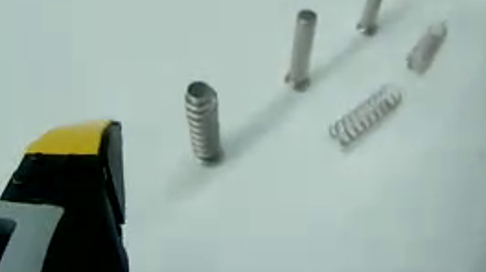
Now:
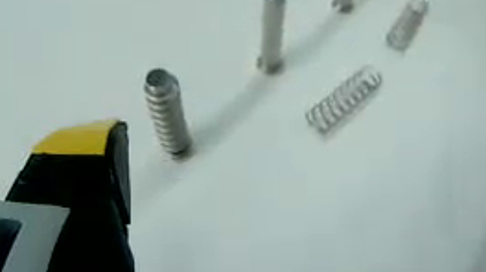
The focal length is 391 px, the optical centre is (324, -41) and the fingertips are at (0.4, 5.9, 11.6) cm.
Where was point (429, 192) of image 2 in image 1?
[440, 203]
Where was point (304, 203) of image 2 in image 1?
[324, 209]
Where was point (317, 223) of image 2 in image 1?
[334, 228]
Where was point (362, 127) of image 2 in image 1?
[381, 143]
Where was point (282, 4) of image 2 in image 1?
[313, 26]
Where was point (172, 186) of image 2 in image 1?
[199, 192]
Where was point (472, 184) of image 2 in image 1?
[480, 197]
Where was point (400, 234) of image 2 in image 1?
[411, 241]
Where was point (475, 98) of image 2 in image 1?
out of view
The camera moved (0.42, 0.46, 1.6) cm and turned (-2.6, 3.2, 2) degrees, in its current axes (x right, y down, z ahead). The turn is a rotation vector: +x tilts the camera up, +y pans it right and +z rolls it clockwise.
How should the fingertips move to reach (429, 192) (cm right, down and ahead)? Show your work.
Match in image 1: (440, 203)
Lens distortion: too large to triangulate
Depth by eye ≈ 17.1 cm
Right of the camera ≈ 5.4 cm
Down from the camera ≈ 12.1 cm
Offset = (right, down, depth) - fingertips = (5.4, 12.1, 17.1) - (0.4, 5.9, 11.6) = (5.0, 6.2, 5.5) cm
Would the fingertips close on that exact spot? no
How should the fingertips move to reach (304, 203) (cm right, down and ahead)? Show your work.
Match in image 1: (324, 209)
Lens distortion: too large to triangulate
Depth by eye ≈ 16.0 cm
Right of the camera ≈ -0.9 cm
Down from the camera ≈ 11.6 cm
Offset = (right, down, depth) - fingertips = (-0.9, 11.6, 16.0) - (0.4, 5.9, 11.6) = (-1.3, 5.7, 4.4) cm
Would the fingertips close on that exact spot? no
